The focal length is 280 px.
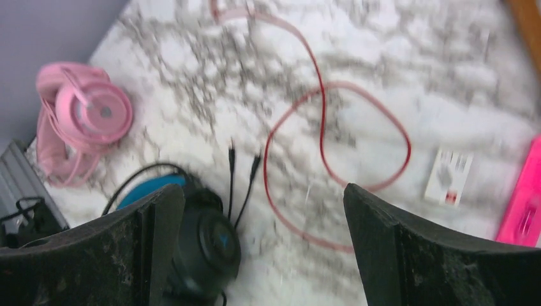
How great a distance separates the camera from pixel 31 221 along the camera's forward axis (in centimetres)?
49.1

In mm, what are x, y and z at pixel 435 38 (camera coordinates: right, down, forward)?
(193, -137, 323)

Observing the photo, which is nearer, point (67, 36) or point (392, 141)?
point (392, 141)

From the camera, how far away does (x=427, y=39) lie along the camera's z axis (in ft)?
1.07

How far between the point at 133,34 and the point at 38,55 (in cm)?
19.6

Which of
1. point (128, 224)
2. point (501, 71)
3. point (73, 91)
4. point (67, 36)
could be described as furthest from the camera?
point (67, 36)

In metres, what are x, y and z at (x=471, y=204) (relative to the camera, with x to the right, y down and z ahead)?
(0.199, 0.049, 0.272)

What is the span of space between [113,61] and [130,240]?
0.55 metres

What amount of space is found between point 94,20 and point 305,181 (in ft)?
1.87

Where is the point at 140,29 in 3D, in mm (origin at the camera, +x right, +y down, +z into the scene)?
(-253, -242, 529)

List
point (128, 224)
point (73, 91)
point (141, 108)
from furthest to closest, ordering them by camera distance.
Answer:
point (141, 108) > point (73, 91) > point (128, 224)

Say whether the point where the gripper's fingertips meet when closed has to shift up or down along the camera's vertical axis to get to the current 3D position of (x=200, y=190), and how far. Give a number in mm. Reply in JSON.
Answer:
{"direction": "down", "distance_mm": 23}

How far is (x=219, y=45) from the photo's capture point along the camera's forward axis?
44.4 centimetres

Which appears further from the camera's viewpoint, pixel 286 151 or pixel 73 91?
pixel 73 91

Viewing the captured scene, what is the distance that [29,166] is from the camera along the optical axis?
22.05 inches

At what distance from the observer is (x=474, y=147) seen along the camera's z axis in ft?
0.93

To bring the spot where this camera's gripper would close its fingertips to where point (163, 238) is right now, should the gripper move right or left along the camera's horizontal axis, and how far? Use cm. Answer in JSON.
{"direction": "left", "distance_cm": 4.3}

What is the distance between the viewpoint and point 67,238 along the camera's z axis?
7.9cm

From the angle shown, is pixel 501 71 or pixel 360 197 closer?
pixel 360 197

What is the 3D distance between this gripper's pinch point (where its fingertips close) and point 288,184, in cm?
20.1

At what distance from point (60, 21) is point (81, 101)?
28.0 cm

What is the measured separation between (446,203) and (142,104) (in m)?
0.47

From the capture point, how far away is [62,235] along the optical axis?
0.269 feet

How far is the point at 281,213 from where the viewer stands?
0.34 m

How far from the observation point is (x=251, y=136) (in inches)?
15.07

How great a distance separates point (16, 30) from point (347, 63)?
59.0 cm

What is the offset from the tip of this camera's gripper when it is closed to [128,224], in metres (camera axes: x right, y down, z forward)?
(-0.044, 0.005, -0.055)
